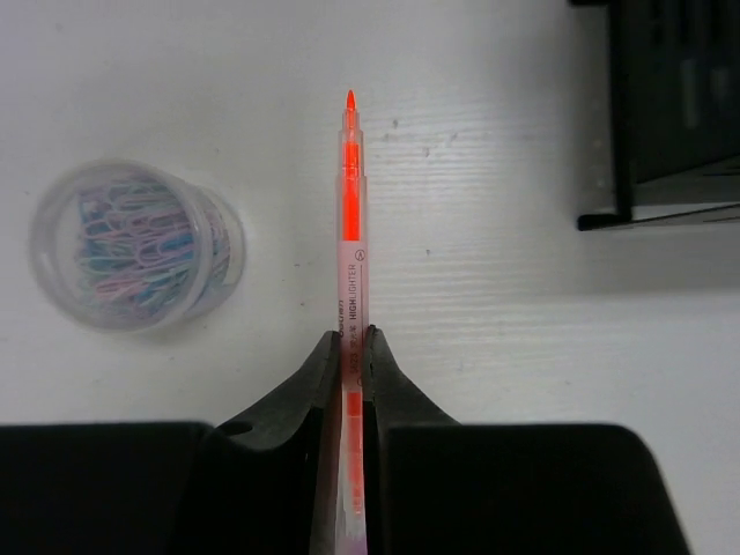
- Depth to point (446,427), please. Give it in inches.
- ~1.4 inches
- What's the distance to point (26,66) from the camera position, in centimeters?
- ~19.9 centimeters
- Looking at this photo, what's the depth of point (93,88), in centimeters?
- ~19.9 centimeters
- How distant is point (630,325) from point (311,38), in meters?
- ~0.192 meters
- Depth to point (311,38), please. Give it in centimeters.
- ~19.9 centimeters
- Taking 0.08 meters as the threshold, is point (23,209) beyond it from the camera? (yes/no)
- yes
